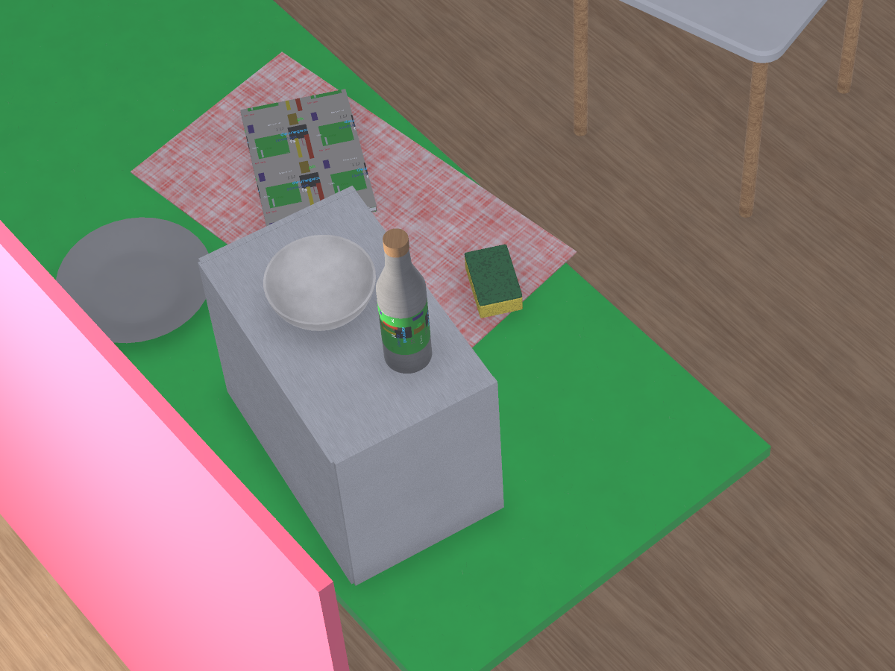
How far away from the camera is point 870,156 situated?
14.005 feet

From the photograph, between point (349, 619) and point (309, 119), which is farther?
point (349, 619)

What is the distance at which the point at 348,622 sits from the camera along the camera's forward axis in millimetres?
3720

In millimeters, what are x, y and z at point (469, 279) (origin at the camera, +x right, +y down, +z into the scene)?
(32, -80, 3137)

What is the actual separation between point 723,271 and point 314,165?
44.12 inches

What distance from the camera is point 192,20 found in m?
3.482

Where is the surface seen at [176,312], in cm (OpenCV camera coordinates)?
(-38.9, -3.4, 313.0)

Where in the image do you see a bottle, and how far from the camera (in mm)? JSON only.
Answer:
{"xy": [403, 307], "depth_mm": 2585}

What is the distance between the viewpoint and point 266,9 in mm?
3488

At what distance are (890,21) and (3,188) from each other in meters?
2.016

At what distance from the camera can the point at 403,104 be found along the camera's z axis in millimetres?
4406

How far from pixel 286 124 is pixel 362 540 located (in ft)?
2.645

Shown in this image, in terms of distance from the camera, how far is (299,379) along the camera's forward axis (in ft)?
8.852

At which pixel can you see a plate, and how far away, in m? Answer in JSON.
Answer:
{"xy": [136, 277], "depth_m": 3.177}

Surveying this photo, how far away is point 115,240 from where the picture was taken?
320.9 cm

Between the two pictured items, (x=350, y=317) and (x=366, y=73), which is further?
(x=366, y=73)

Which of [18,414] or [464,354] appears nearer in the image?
[464,354]

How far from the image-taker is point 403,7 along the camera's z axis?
456.6cm

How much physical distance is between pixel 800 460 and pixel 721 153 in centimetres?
72.4
